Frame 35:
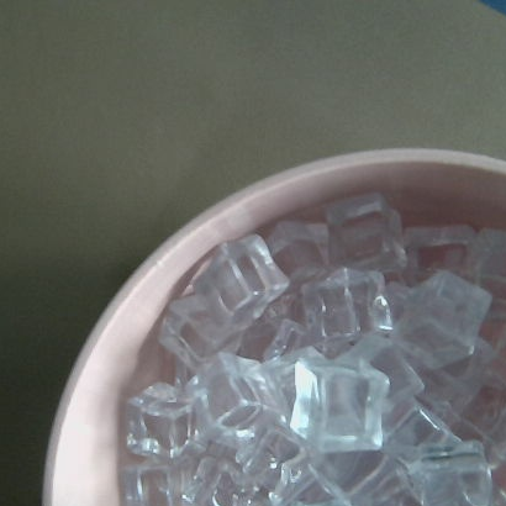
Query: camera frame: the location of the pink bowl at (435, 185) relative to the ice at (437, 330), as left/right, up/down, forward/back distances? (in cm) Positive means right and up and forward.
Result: [-0.6, 4.4, -1.4]
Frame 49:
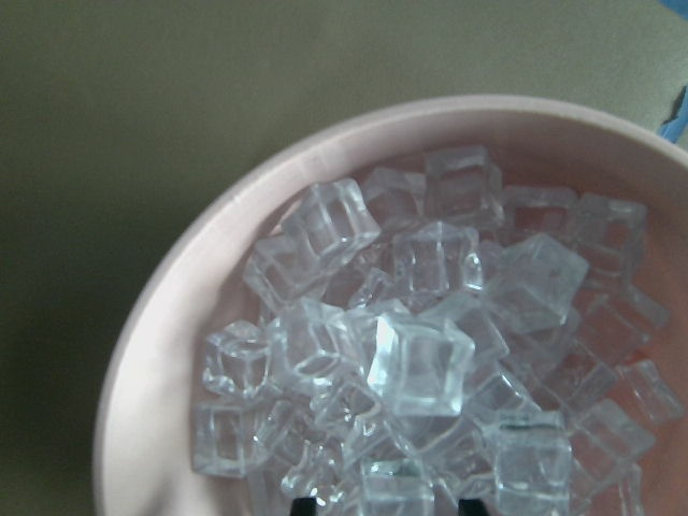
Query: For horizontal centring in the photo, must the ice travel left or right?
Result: left
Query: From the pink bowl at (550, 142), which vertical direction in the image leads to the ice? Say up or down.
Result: down
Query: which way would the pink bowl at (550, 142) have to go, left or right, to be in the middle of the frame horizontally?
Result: left
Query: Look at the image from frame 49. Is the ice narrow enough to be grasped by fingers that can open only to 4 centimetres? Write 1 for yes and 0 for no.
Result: 1
